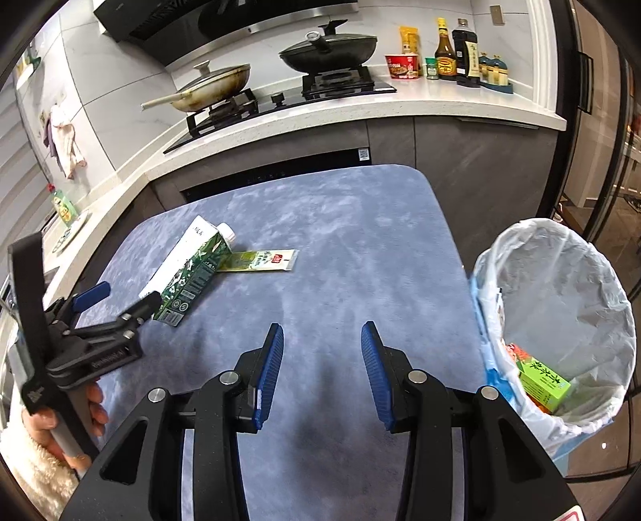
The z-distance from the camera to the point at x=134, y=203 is 577 millimetres.
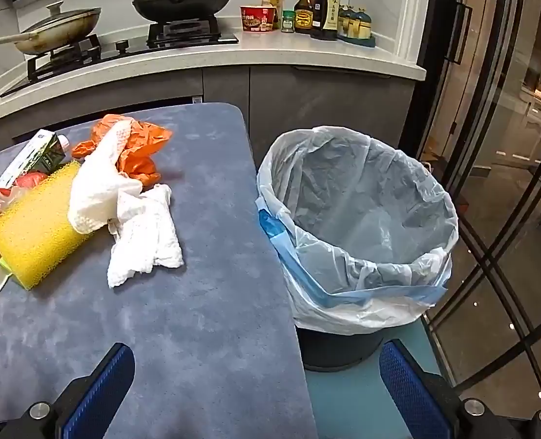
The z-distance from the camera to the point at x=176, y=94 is 720 millimetres.
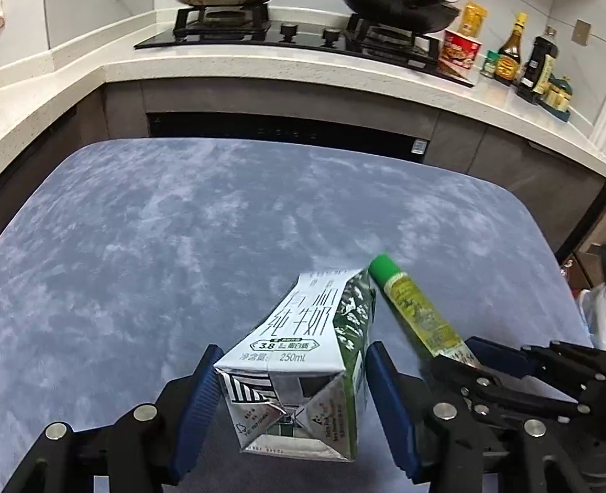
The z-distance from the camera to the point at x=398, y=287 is 241 millimetres.
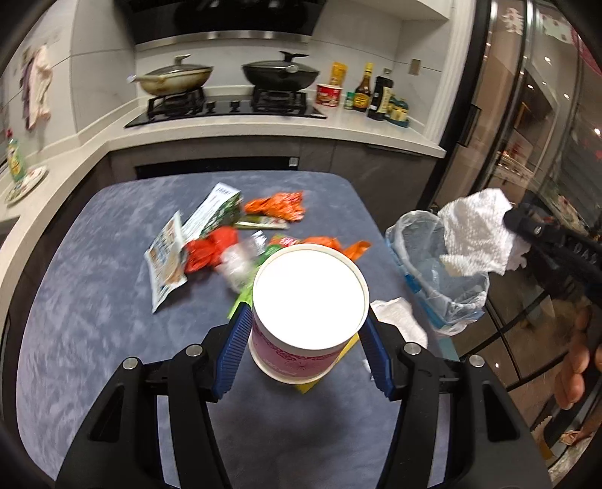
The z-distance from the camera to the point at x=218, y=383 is 62 millimetres.
